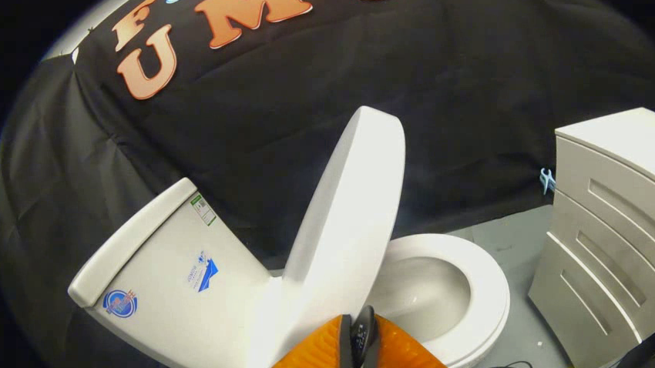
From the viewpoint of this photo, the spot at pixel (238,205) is 125.8 cm away.
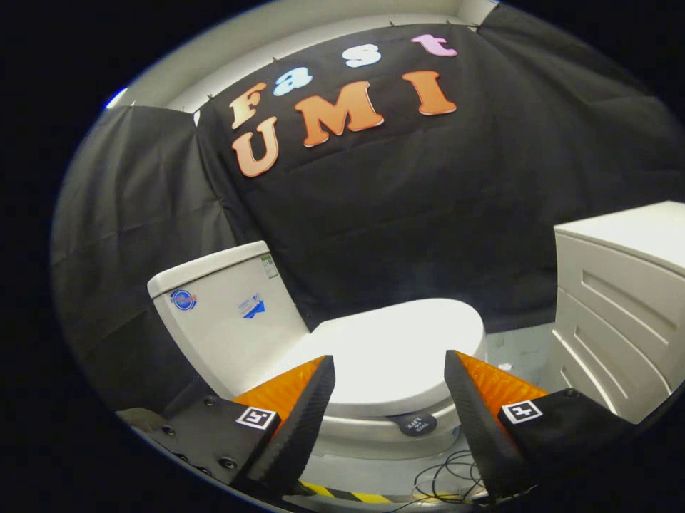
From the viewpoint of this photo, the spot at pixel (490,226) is 95.8 cm away.
